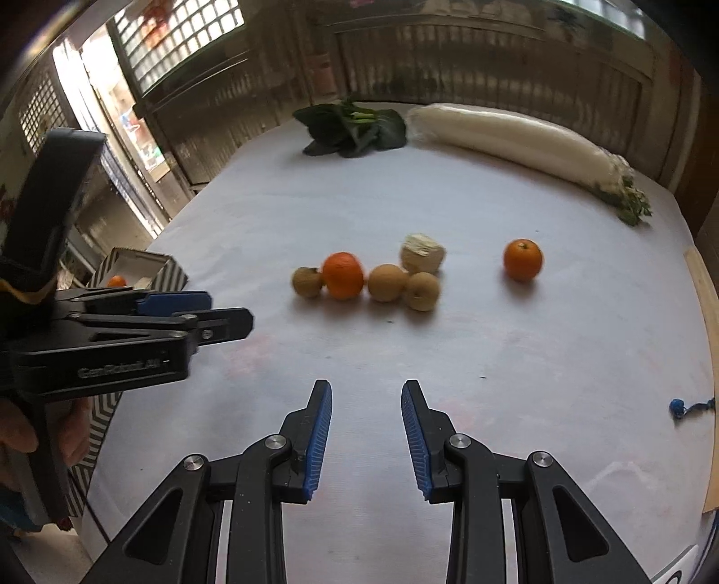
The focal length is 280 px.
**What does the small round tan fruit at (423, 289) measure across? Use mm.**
Roughly 23mm

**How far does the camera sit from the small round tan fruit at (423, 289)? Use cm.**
Roughly 17.7cm

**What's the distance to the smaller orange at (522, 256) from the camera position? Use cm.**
Roughly 17.1cm

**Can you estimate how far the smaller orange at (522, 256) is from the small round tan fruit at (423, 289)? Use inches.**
Roughly 3.1in

